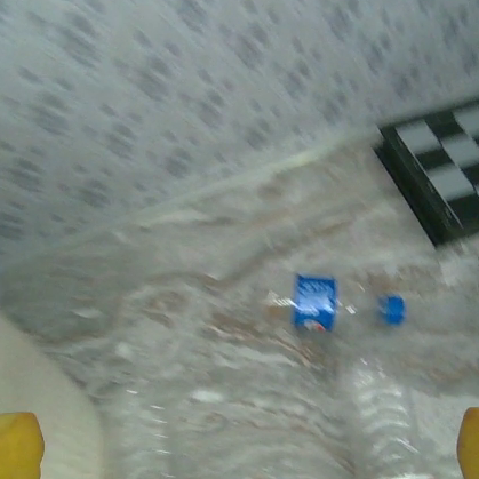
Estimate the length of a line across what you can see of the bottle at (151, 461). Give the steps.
Actual size ≈ 6.7 cm
Edge pixels: (110, 462), (177, 461)
Size in the image = √((177 − 110)² + (462 − 461)²) = 67 px
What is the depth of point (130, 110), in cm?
50.6
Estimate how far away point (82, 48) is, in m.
0.43
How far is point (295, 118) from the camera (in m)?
0.61
